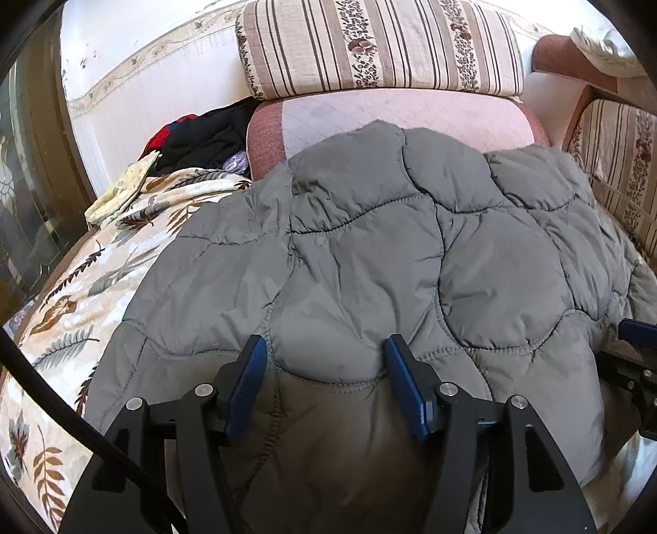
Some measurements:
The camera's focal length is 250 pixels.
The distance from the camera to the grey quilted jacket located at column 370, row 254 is 12.7 centimetres.
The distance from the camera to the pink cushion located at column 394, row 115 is 44.1 centimetres.
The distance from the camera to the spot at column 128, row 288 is 26.7 centimetres.
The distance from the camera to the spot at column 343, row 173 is 16.0 centimetres.
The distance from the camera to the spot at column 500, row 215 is 12.8 centimetres.
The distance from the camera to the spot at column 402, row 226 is 13.0 centimetres.
